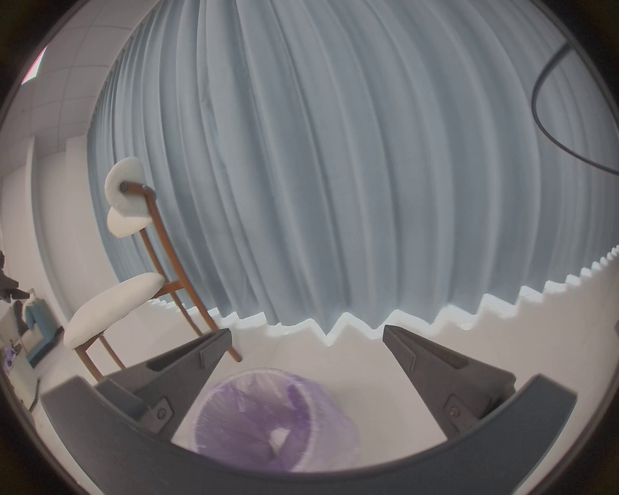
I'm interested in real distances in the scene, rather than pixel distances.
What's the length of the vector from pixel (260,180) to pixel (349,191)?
~29.7 centimetres
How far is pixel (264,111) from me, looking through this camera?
~37.4 centimetres
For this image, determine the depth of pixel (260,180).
~52.2 centimetres
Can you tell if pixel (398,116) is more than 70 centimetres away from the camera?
no
